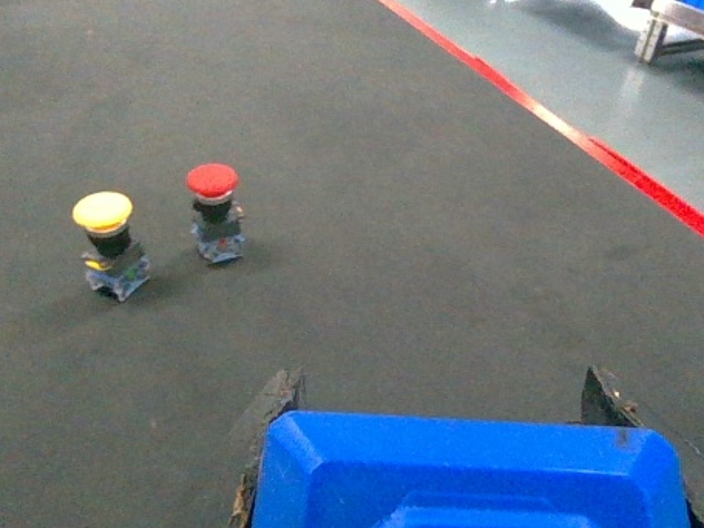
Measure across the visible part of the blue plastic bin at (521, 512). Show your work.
Physical span ≈ 4.7 cm
Endpoints: (252, 512), (687, 512)
Span in the image = 687 − 252 = 435 px
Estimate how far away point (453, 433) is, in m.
0.068
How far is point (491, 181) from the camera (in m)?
0.676
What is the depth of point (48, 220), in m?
0.557
